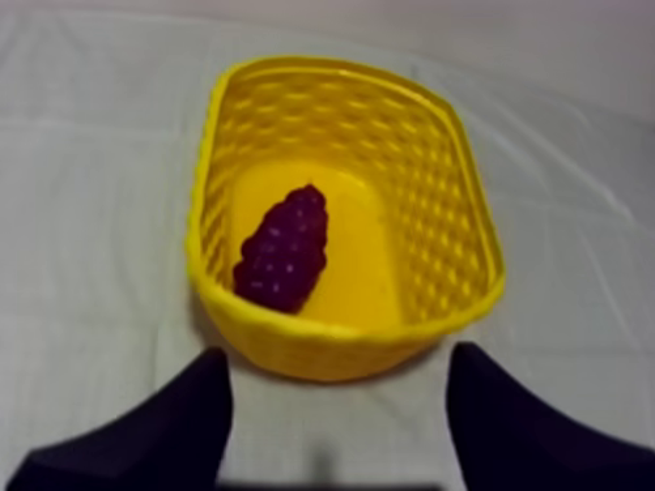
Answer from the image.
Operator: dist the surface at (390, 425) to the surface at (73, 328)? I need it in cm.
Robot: 22.5cm
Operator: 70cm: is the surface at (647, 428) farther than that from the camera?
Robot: no
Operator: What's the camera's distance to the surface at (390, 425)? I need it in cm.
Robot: 32.8cm
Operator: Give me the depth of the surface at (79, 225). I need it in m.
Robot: 0.360m
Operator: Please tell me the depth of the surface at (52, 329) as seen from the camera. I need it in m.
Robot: 0.307m
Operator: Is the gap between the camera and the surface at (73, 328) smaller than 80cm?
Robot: yes
